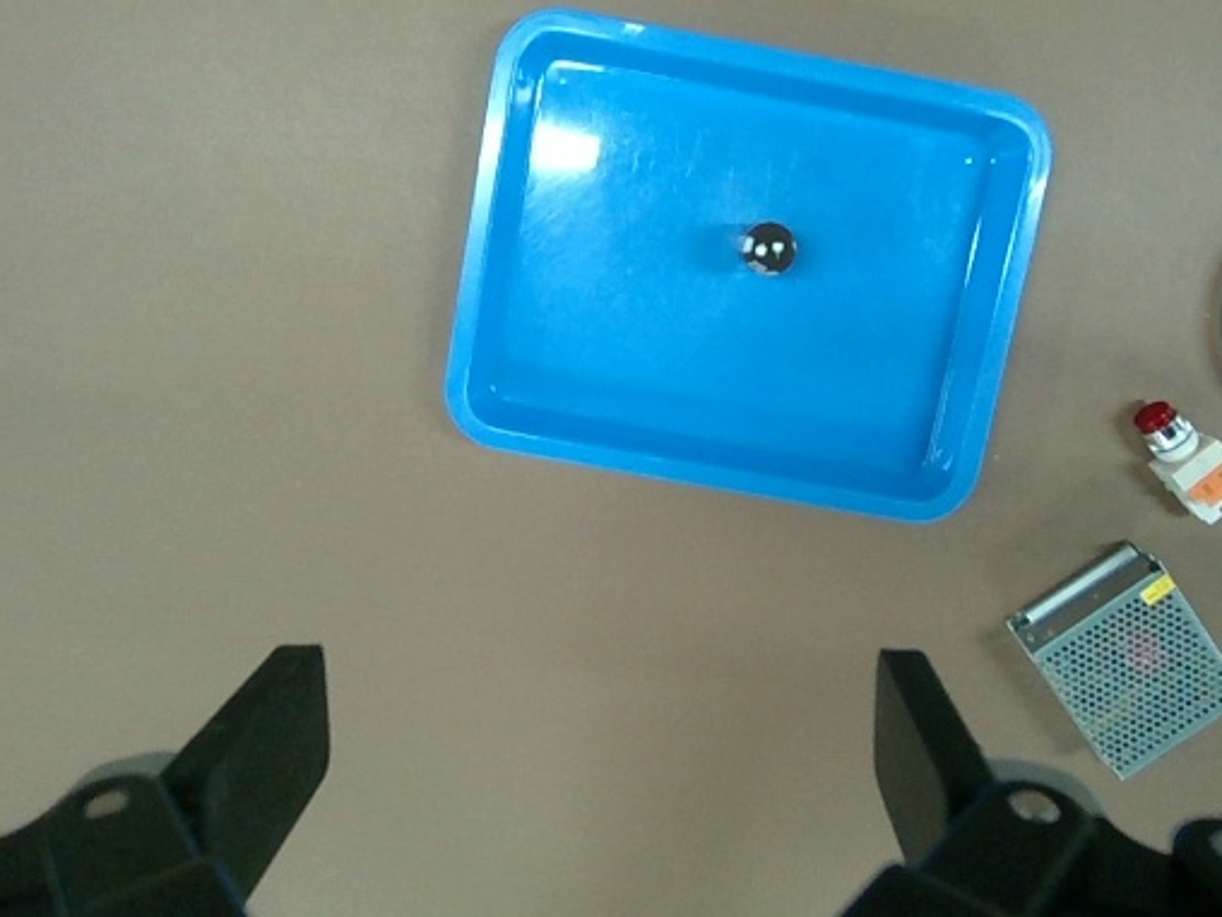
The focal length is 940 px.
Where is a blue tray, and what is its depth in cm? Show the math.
Location: (621, 345)
Edge pixels: (472, 218), (1014, 315)
Span in pixels = √((1014 − 472)² + (315 − 218)²) = 551 px
Physical span ≈ 33.1 cm
Depth = focal length × physical span ÷ span in pixels = 940 × 33.1 ÷ 551 = 56.5 cm
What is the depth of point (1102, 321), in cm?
59.7
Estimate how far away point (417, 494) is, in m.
0.607
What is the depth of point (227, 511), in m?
0.606
